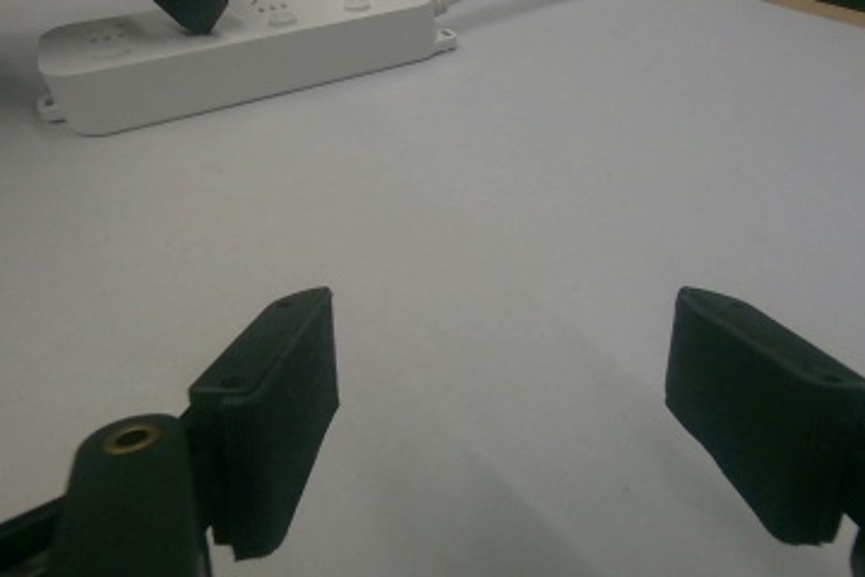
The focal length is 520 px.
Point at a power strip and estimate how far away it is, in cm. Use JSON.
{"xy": [133, 73], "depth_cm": 24.6}
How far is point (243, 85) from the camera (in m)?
0.272
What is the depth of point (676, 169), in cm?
23.6
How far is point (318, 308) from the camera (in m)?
0.086
